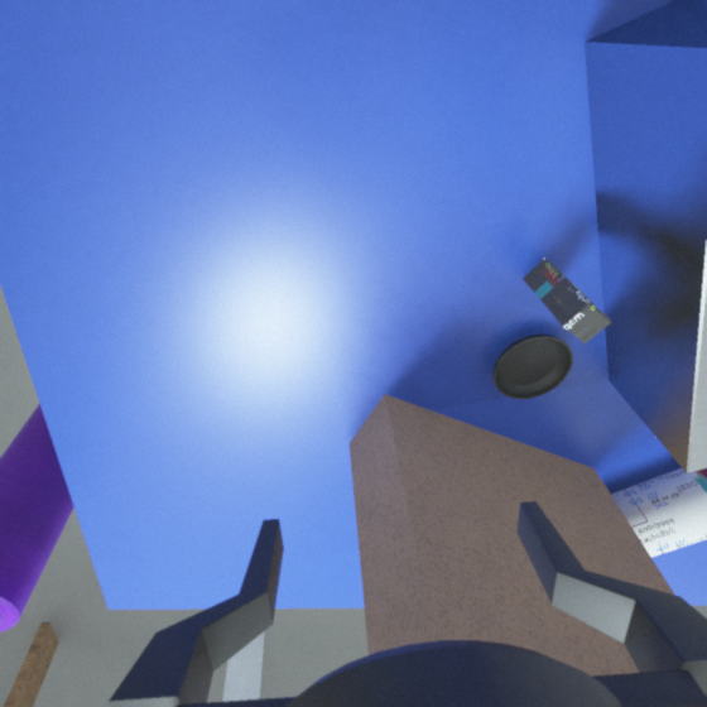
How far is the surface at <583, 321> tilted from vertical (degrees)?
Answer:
89
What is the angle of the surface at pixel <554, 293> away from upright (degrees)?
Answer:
0
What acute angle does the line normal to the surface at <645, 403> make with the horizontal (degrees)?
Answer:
0
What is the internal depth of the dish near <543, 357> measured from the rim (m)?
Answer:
0.008
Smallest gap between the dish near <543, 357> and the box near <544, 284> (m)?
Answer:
0.023
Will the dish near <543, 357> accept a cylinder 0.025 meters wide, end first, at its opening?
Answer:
Yes.
